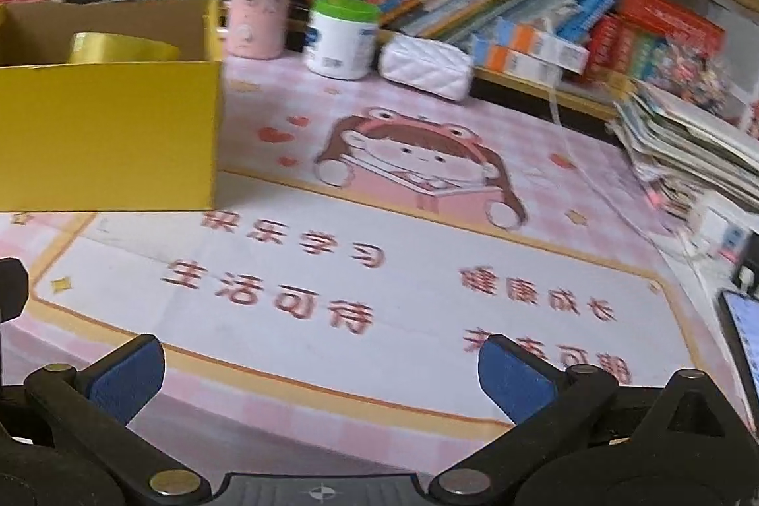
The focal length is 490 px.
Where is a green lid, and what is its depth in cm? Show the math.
Pixel: (345, 10)
Opposite edges: (312, 3), (380, 14)
Size in the image = sqrt((380 - 312)^2 + (14 - 3)^2) = 69 px
Physical size ≈ 9.0 cm
Distance = focal length * physical size / size in the image = 490 * 9.0 / 69 = 63.9 cm
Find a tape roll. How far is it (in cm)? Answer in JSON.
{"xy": [122, 49], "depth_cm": 32.5}
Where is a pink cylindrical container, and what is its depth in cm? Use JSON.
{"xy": [262, 0], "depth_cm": 62.2}
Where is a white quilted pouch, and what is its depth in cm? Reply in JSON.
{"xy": [426, 66], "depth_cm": 63.3}
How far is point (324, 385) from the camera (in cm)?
26.4
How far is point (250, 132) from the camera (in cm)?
49.0
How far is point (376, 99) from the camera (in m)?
0.617
